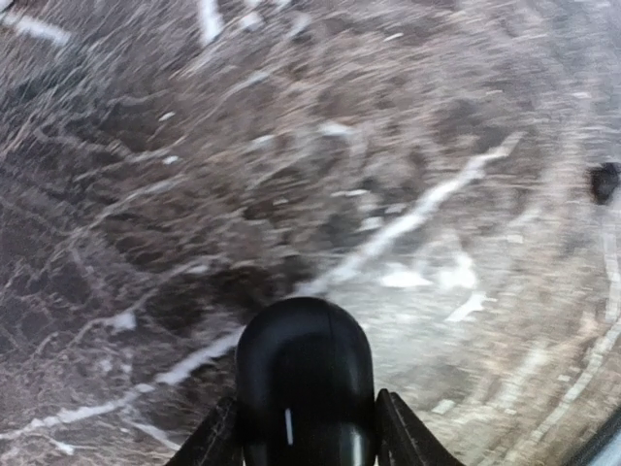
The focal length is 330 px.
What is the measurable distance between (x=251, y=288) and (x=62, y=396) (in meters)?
0.09

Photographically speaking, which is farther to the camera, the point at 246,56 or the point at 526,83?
the point at 526,83

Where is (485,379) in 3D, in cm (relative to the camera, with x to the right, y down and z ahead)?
(8.4, 6.6, 12.7)

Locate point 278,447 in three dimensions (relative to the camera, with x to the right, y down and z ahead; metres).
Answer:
(-0.006, 0.055, 0.074)

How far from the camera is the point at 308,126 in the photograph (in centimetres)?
10.4

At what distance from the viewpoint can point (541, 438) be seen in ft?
0.47

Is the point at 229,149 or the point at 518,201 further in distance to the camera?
the point at 518,201

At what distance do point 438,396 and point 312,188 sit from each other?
0.10 metres

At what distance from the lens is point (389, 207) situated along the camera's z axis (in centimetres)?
11.1

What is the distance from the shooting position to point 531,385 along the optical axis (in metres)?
0.14

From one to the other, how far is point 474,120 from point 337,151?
0.06 metres

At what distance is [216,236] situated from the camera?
3.97 inches

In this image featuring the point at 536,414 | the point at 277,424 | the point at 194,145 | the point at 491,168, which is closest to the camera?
the point at 277,424

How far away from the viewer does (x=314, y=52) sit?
0.10m

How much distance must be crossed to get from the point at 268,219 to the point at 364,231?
32 millimetres

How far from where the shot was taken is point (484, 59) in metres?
0.12

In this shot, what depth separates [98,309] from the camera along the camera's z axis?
0.310ft

